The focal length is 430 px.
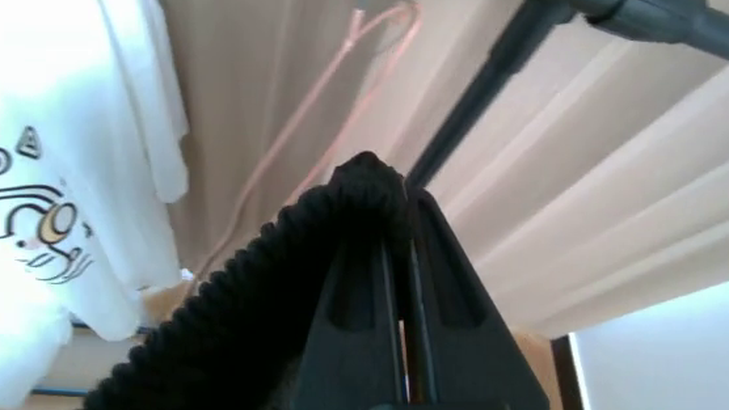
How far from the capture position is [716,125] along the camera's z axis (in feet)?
1.868

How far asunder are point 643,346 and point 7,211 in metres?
1.423

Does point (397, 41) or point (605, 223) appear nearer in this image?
point (397, 41)

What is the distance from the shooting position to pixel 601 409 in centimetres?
125.8

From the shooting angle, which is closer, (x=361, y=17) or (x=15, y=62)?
(x=15, y=62)

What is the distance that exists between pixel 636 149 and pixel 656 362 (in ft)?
2.644

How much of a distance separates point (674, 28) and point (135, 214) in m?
0.641

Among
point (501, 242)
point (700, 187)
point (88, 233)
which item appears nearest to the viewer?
point (88, 233)

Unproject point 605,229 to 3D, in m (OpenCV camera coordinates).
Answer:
(0.482, 0.050, 0.856)

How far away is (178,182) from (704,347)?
4.066 ft

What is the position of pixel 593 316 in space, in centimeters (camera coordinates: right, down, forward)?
(67.3, 32.8, 125.0)

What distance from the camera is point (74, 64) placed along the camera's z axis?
38.5 centimetres

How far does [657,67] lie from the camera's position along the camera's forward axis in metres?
0.511

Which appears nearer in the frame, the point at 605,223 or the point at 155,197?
the point at 155,197

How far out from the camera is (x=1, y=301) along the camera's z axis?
569 mm

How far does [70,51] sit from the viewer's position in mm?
375

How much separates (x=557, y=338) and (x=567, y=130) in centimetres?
106.8

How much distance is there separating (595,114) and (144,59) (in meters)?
0.565

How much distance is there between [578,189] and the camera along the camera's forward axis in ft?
2.454

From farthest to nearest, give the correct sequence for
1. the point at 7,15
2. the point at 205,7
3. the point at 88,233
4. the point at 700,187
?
the point at 700,187
the point at 88,233
the point at 205,7
the point at 7,15

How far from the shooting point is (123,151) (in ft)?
1.647

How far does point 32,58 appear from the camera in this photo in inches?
14.06

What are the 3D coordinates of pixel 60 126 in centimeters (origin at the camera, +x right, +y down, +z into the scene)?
(-30.6, -7.9, 42.4)
